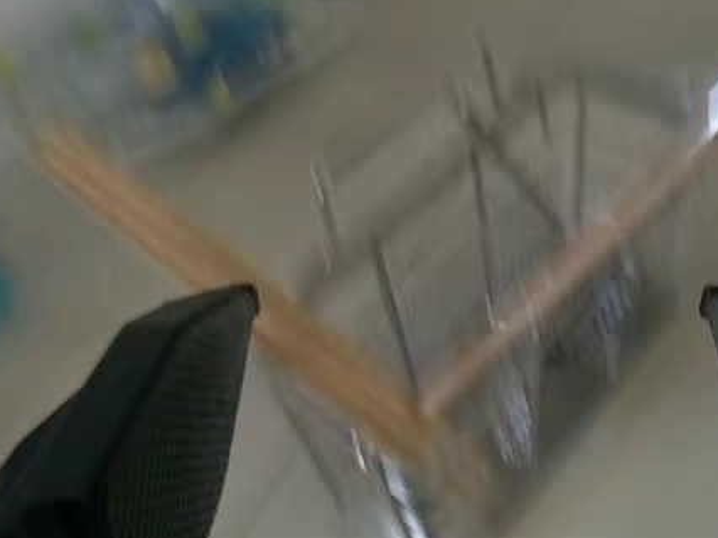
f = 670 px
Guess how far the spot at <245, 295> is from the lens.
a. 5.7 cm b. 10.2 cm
b
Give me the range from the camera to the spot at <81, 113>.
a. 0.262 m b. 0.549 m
b
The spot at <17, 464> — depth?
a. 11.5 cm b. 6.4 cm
b
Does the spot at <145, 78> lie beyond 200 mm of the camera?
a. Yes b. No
a
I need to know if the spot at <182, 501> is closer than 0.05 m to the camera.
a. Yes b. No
b
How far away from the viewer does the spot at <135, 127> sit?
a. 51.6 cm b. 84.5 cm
a
